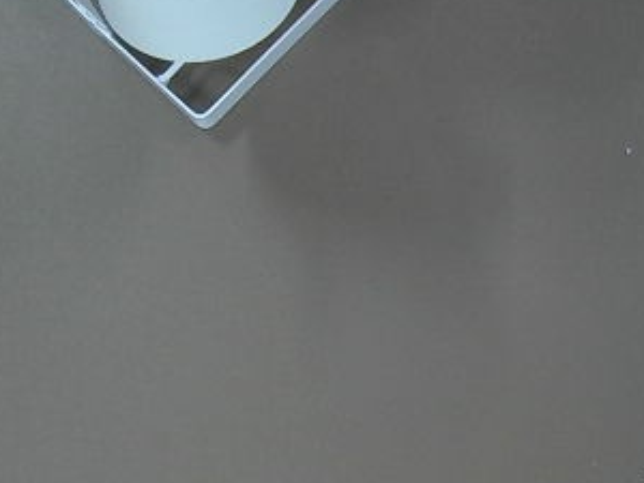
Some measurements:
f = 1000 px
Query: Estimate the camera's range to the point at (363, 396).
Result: roughly 42.8 cm
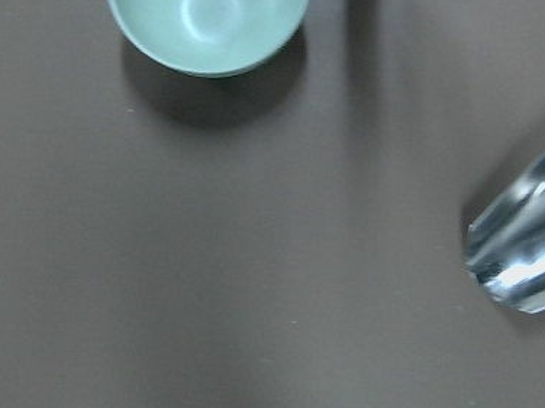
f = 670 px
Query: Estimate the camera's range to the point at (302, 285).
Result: roughly 46.5 cm
